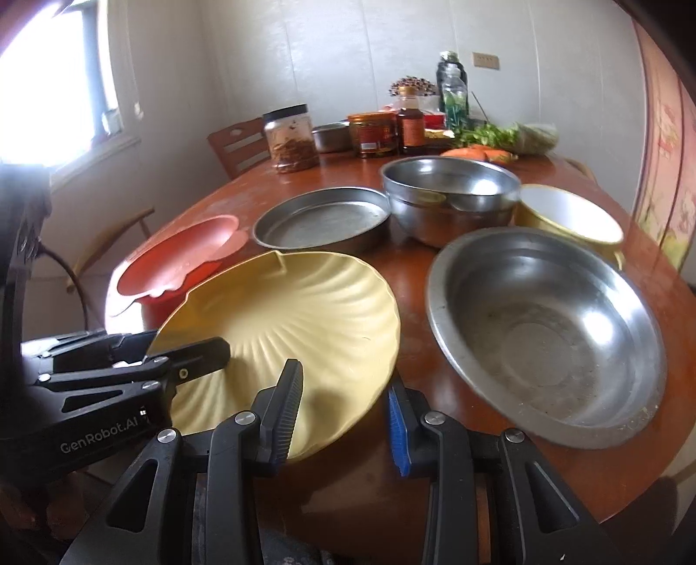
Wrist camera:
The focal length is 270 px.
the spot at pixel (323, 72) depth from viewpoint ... 96 cm
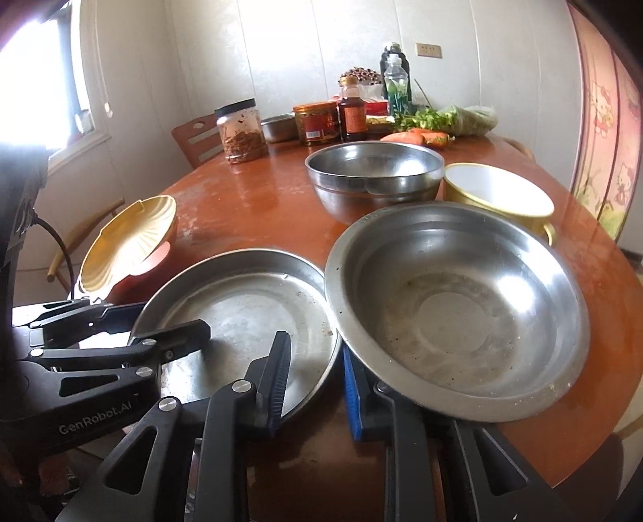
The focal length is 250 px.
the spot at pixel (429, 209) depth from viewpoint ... 15 cm
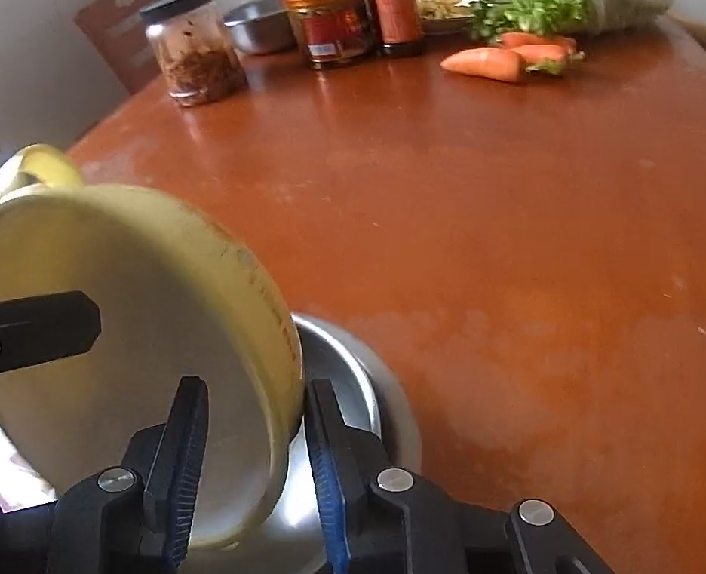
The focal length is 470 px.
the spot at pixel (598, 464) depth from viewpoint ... 17 cm
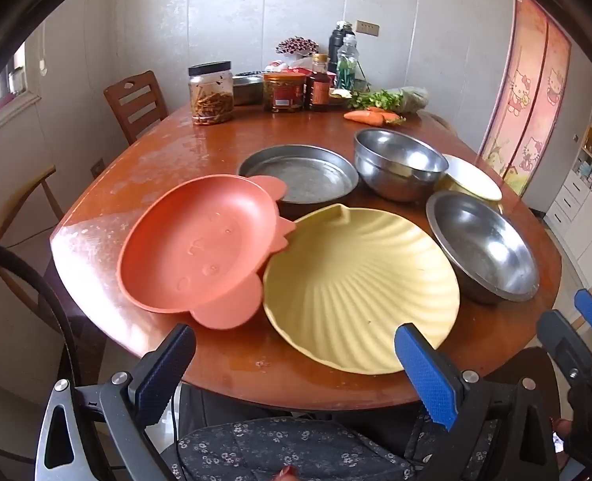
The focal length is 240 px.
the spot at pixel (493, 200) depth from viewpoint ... 23 cm
